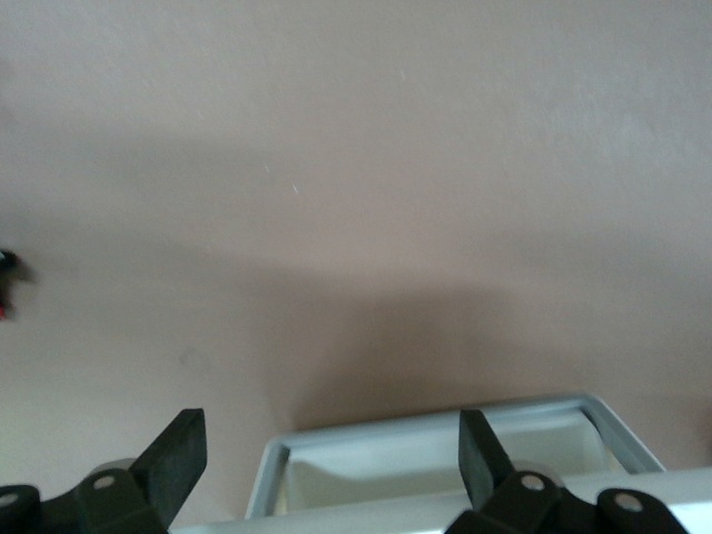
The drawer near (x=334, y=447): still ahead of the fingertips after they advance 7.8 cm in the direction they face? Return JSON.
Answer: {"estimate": true}
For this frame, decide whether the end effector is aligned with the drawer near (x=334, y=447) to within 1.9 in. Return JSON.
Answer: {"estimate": false}
